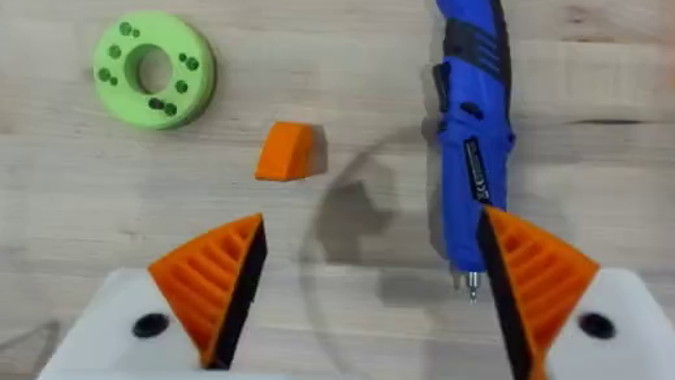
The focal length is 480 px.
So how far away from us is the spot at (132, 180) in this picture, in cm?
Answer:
The spot at (132, 180) sits about 39.4 cm away.
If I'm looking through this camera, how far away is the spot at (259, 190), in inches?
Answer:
That's 15.1 in.
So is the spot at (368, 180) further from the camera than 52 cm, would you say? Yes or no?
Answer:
no
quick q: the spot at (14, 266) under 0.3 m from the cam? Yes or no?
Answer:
no
